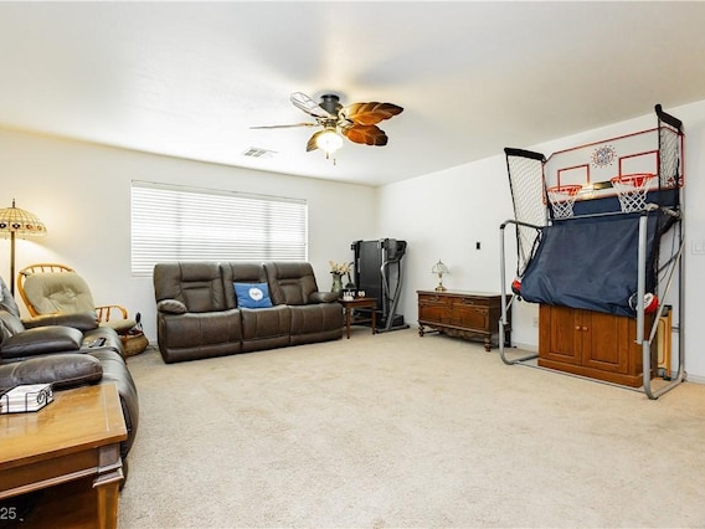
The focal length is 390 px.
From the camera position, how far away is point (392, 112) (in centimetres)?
297

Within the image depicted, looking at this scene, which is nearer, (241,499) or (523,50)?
(241,499)

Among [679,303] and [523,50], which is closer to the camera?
[523,50]

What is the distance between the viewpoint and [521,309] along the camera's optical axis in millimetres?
4871

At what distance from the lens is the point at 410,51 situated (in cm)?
258

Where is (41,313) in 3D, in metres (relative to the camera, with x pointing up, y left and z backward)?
(-0.48, 3.04, -3.72)

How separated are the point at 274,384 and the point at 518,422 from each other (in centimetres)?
194

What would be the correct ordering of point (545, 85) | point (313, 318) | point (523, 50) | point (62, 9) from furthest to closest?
point (313, 318) → point (545, 85) → point (523, 50) → point (62, 9)

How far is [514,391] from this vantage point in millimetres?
3188

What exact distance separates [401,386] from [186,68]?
2.97 metres

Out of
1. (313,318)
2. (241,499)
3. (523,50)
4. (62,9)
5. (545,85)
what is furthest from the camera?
(313,318)

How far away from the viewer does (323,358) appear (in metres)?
4.31

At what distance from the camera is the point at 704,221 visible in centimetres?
345

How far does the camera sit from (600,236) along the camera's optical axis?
3599 millimetres

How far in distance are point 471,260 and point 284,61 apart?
12.3 ft

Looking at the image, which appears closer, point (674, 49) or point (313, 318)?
point (674, 49)

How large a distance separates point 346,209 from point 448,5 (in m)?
4.70

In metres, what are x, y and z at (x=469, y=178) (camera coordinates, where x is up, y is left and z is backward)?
(1.20, -1.63, -5.45)

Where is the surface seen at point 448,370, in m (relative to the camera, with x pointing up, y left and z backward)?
(-1.03, -0.93, -3.80)

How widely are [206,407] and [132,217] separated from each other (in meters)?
3.11

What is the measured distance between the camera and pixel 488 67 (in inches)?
111

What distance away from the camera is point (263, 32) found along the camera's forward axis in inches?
92.3

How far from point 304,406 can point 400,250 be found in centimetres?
378
